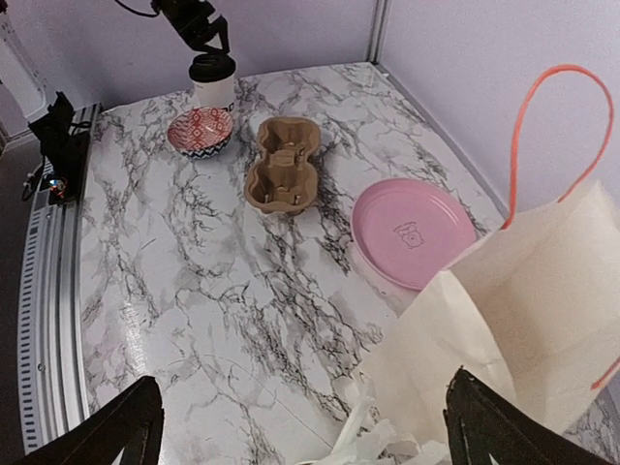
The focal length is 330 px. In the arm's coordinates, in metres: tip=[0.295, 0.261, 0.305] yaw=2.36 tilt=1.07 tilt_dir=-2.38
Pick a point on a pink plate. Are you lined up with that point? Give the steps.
Pink plate: pixel (410, 228)
Where the gripper would land if lowered vertically: (290, 427)
Offset right in the image ≈ 0.181 m
Offset up in the image ≈ 0.276 m
Image right, in the arm's axes = (cos(yaw), sin(yaw)) = (cos(2.36), sin(2.36)) = (-0.710, 0.704)
Image up, in the arm's axes = (-sin(yaw), cos(yaw)) = (-0.704, -0.710)
Move = offset right × image right + offset up × image up = 0.181 × (-0.710, 0.704) + 0.276 × (-0.704, -0.710) = (-0.323, -0.069) m
New position = tip + move = (0.295, 0.261) + (-0.323, -0.069) = (-0.028, 0.192) m
Length of the move = √((-0.323)² + (-0.069)²) = 0.330 m
Lined up (within 0.02 m)? 0.330 ≥ 0.02, so no
